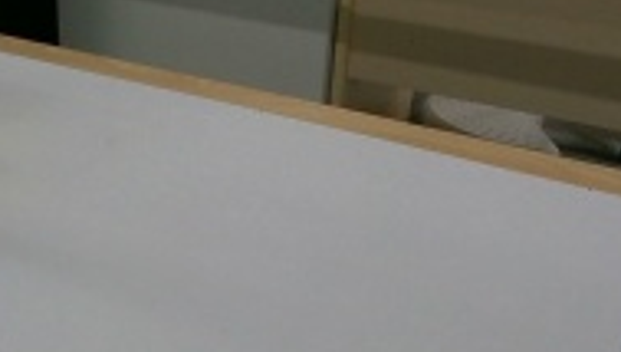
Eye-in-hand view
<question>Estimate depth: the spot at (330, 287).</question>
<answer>294 mm</answer>
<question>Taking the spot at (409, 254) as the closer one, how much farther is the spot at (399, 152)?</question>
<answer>109 mm</answer>
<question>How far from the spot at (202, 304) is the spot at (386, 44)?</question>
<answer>1361 mm</answer>
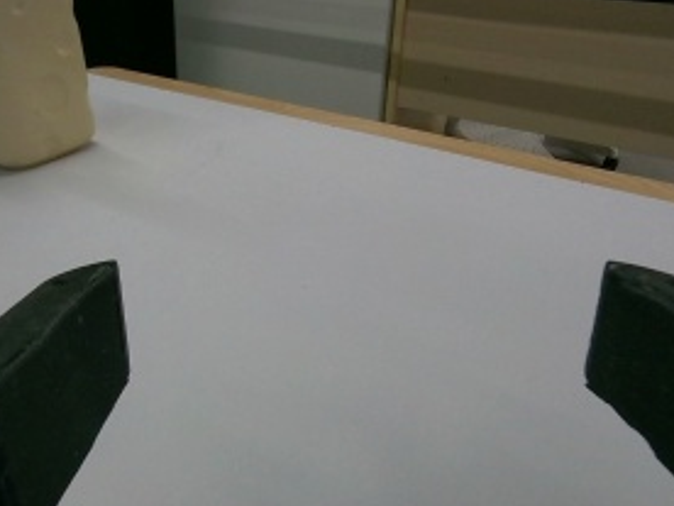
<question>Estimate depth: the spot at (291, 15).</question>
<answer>1572 mm</answer>
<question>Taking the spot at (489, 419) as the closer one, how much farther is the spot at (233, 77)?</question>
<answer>1566 mm</answer>
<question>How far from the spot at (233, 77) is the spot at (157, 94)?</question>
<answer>1319 mm</answer>
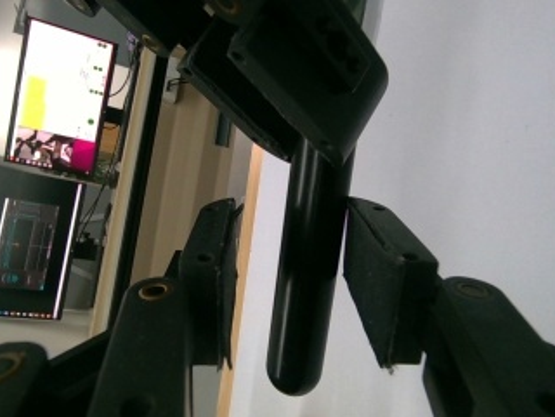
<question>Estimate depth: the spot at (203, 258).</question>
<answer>76 mm</answer>
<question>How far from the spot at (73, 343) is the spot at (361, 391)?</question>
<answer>1374 mm</answer>
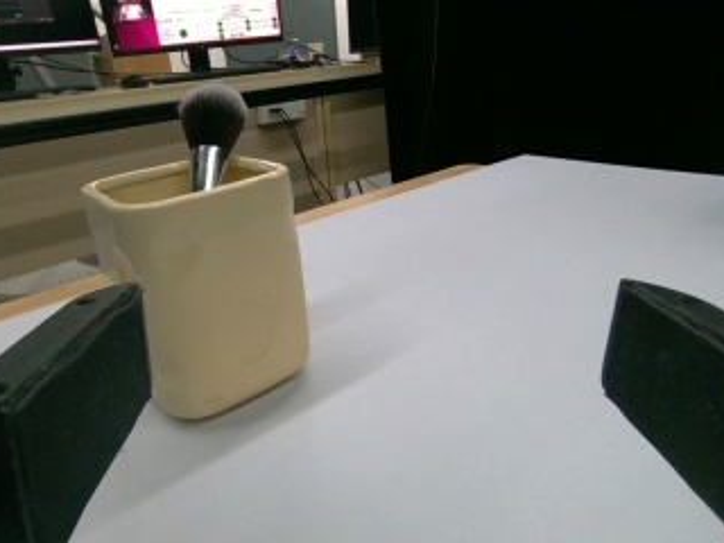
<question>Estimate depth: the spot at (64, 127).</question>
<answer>960 mm</answer>
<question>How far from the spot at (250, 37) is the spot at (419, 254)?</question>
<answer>1696 mm</answer>
